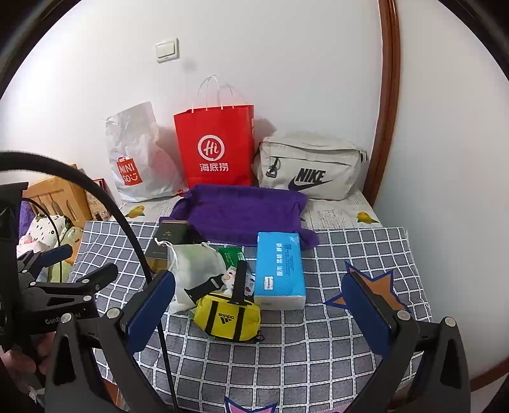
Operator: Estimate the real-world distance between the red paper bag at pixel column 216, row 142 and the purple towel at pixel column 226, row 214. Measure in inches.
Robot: 8.5 inches
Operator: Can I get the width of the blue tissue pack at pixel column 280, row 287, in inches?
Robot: 3.3 inches
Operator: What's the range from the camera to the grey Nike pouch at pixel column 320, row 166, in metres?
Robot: 0.568 metres
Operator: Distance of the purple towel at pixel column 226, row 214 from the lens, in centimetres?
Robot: 55.0 centimetres
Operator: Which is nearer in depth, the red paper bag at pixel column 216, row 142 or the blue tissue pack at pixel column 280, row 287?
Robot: the blue tissue pack
